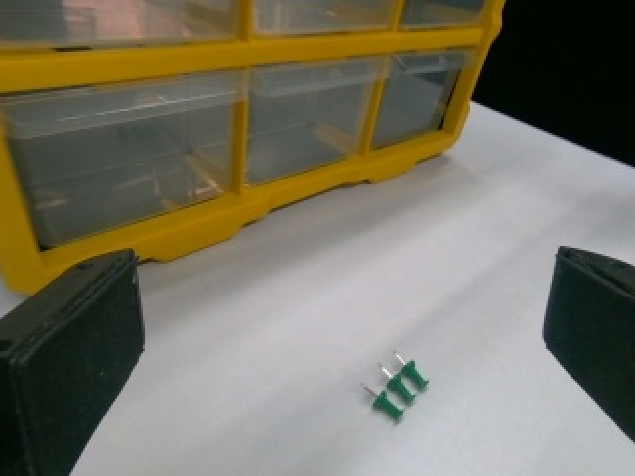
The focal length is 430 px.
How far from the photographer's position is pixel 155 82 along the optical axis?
197 mm

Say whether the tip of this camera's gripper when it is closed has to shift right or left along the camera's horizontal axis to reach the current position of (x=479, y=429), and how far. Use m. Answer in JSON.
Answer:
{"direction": "right", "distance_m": 0.070}

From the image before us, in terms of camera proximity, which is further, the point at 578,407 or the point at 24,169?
the point at 578,407

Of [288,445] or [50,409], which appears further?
[288,445]

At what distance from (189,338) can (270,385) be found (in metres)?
0.049

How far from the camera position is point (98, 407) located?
0.073 metres

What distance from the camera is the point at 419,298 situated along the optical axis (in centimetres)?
26.7

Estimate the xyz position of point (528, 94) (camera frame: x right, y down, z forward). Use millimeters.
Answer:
(437, -298, 909)

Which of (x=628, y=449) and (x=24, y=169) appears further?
(x=628, y=449)

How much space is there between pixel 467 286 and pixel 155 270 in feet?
0.639

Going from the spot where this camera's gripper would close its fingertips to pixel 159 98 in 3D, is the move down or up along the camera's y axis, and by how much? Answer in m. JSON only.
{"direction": "up", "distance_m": 0.074}

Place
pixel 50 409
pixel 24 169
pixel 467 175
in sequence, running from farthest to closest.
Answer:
pixel 467 175
pixel 24 169
pixel 50 409

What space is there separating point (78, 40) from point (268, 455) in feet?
0.617

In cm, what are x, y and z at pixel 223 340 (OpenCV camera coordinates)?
(-4.8, 5.2, 21.8)

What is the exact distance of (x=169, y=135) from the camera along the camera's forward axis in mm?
227

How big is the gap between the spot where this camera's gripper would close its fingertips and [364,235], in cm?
20.0

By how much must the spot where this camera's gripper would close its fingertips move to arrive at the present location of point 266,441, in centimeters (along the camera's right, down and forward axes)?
(-2.6, 7.9, 6.7)

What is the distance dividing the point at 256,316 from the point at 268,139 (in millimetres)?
115

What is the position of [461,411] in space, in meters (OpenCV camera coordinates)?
(0.068, 0.083, 0.208)

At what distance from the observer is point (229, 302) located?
9.41 inches

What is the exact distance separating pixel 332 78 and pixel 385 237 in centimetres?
11.5

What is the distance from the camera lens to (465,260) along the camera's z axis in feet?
1.003

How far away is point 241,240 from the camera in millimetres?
284

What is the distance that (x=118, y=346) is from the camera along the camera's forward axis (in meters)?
0.080

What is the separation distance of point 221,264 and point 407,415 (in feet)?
0.443

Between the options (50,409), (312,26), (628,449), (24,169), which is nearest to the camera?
(50,409)

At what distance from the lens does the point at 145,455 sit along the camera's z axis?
0.167 meters
